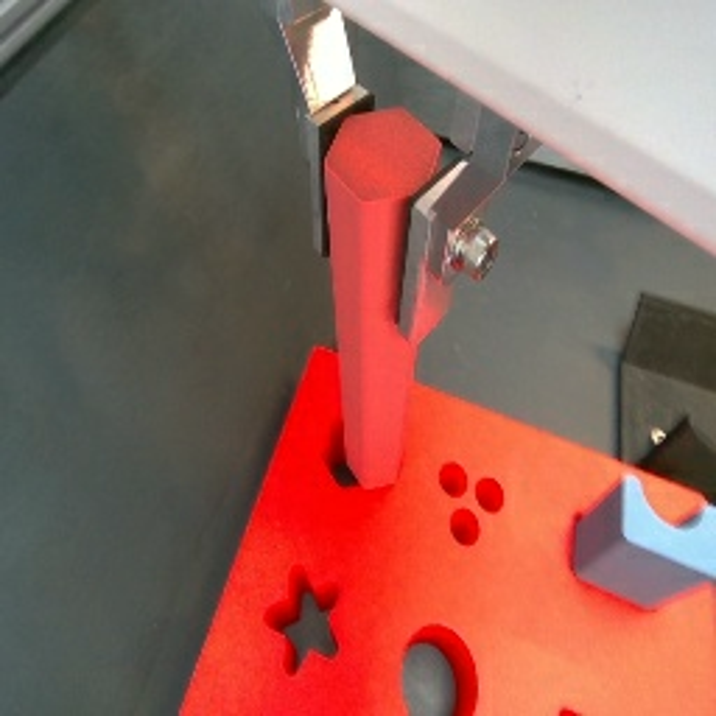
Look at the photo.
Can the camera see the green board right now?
No

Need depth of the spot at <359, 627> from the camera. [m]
0.210 meters

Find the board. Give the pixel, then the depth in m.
<337, 591>, 0.220 meters

